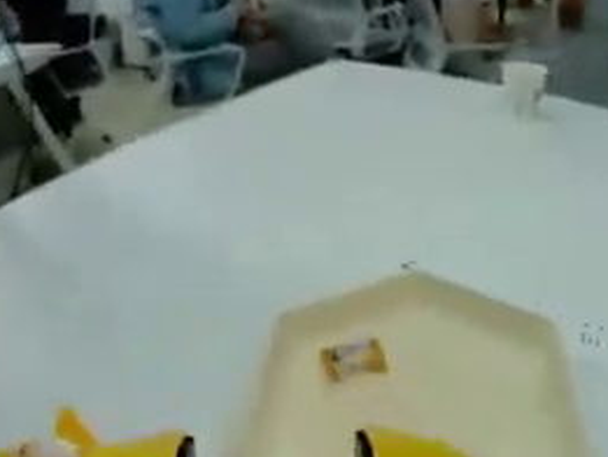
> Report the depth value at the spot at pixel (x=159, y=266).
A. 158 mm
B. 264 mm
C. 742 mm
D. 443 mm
D. 443 mm
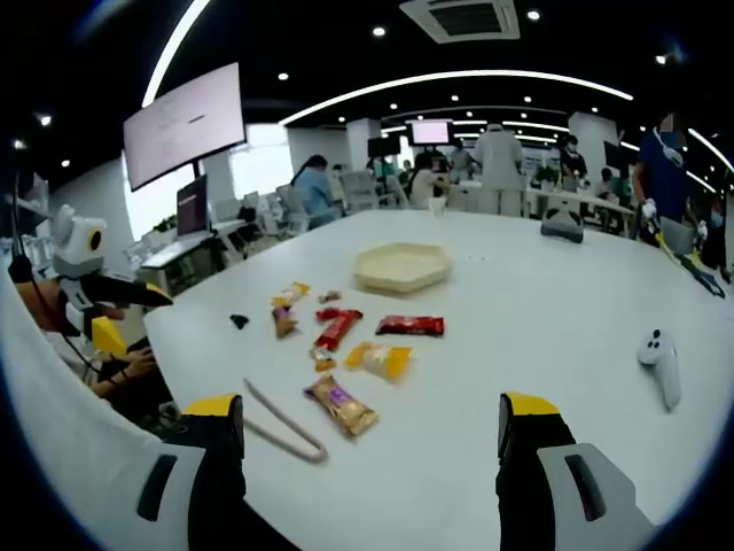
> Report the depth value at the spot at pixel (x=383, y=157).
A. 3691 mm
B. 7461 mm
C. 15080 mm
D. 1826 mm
A. 3691 mm
